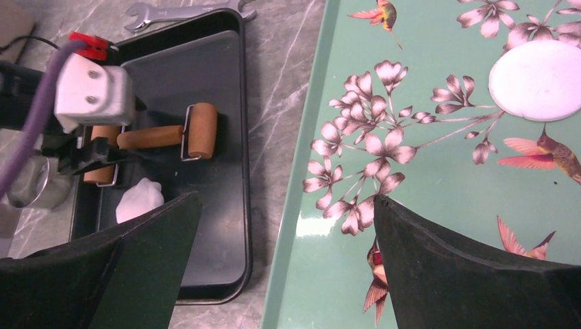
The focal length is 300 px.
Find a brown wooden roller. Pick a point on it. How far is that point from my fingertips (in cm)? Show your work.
Where the fingertips would meet: at (284, 200), depth ≈ 14.9 cm
Brown wooden roller: at (202, 125), depth ≈ 33.3 cm
Forward = object depth - fingertip depth = 33.3 - 14.9 = 18.4 cm
Right of the fingertips ≈ -9.9 cm
Down from the fingertips ≈ -6.1 cm
Straight-line distance = √(forward² + right² + down²) = √(18.4² + (-9.9)² + (-6.1)²) = 21.8 cm
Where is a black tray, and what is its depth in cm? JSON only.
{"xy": [182, 61], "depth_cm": 40.2}
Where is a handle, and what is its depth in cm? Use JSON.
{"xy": [160, 136], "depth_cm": 35.3}
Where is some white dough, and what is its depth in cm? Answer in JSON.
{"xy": [535, 75], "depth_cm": 25.4}
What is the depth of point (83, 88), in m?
0.221
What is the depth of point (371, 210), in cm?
27.6
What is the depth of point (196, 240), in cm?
33.0
